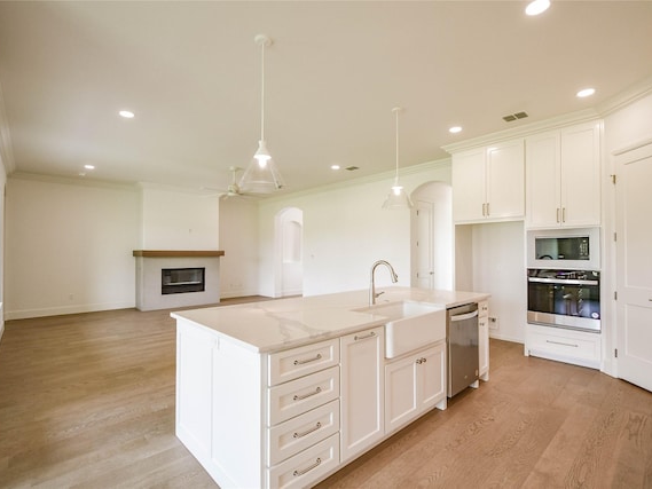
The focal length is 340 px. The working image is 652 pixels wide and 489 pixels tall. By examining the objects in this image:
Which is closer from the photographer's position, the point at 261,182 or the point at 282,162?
the point at 261,182

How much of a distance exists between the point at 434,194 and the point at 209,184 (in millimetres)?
4691

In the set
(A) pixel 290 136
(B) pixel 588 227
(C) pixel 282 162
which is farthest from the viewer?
(C) pixel 282 162

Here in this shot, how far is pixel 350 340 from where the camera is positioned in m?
1.95

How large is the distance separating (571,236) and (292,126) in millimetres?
3376

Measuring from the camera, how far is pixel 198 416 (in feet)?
6.96

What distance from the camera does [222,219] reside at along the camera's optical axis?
891 centimetres

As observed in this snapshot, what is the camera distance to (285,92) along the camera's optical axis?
308 cm

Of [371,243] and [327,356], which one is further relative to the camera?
[371,243]

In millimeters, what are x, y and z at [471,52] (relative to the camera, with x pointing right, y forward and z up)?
(1067, 2437, 1409)

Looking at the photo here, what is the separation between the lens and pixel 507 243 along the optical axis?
4726mm

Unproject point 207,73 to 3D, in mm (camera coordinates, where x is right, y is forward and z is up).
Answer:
(-963, 2788, 1397)

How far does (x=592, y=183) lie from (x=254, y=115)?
3653 millimetres

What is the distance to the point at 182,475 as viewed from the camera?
6.56ft

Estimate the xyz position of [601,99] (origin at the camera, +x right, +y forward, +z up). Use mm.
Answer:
(2670, 3192, 1411)

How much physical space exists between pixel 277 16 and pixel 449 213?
14.9ft

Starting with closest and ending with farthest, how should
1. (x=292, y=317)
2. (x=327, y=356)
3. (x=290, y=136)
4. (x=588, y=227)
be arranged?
(x=327, y=356)
(x=292, y=317)
(x=588, y=227)
(x=290, y=136)

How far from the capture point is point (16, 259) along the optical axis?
20.9 ft

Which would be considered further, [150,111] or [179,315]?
[150,111]

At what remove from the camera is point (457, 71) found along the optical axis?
2.71m

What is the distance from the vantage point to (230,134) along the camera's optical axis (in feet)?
13.8

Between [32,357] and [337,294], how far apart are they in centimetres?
388

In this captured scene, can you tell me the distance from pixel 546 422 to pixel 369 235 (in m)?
4.25
